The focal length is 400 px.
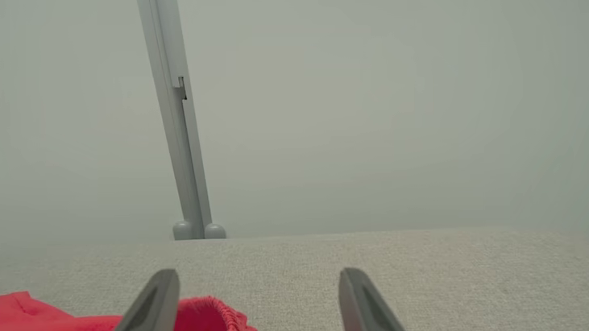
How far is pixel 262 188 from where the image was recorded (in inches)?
28.35

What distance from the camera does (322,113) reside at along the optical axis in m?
0.679

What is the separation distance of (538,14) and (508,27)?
0.041 meters

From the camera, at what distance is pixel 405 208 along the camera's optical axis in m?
0.736

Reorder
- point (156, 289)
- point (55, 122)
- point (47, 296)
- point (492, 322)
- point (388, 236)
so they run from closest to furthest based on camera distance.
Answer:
point (156, 289) → point (492, 322) → point (47, 296) → point (388, 236) → point (55, 122)

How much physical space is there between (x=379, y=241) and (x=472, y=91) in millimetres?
360

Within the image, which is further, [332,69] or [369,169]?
[369,169]

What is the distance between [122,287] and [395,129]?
503 mm

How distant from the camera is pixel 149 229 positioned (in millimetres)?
764

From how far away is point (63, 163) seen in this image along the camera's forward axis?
2.345ft

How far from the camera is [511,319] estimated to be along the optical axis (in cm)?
29.1

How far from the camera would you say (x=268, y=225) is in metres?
0.746

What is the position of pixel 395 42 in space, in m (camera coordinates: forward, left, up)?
(0.647, -0.145, 0.176)

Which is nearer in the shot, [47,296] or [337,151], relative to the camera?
[47,296]

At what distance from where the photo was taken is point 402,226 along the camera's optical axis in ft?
2.442

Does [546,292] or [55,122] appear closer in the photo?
[546,292]

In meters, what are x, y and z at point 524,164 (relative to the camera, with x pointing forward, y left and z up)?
(0.710, -0.379, -0.002)

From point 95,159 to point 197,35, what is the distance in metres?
0.293

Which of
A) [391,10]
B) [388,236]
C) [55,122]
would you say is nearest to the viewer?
[388,236]

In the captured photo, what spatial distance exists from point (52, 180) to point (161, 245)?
17.15 inches

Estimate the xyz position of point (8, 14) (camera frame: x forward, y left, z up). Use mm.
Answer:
(634, 454, 241)

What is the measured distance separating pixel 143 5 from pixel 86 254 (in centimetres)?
40.6

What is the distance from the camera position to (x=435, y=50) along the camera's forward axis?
650mm
